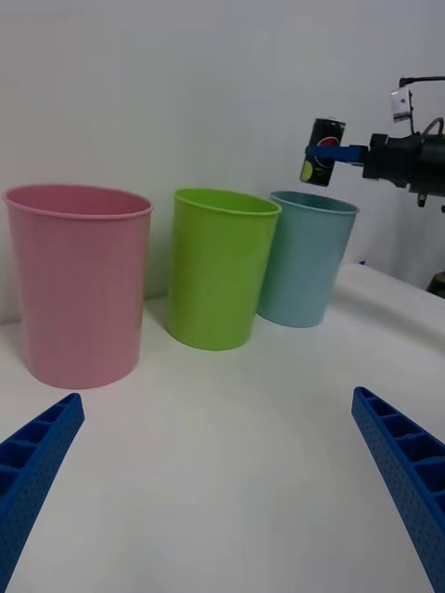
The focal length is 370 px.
Input: How much length does the lime green bin near x=220, y=256 have? A rough figure will do.
Output: The object referred to as the lime green bin near x=220, y=256 is roughly 10 in long.
Input: How much is the width of the lime green bin near x=220, y=256? A rough figure will do.
Output: The lime green bin near x=220, y=256 measures 5 in across.
Input: Camera-to-lime green bin near x=220, y=256 range? A rough figure will do.
Output: The z-distance from the camera to the lime green bin near x=220, y=256 is 18 in.
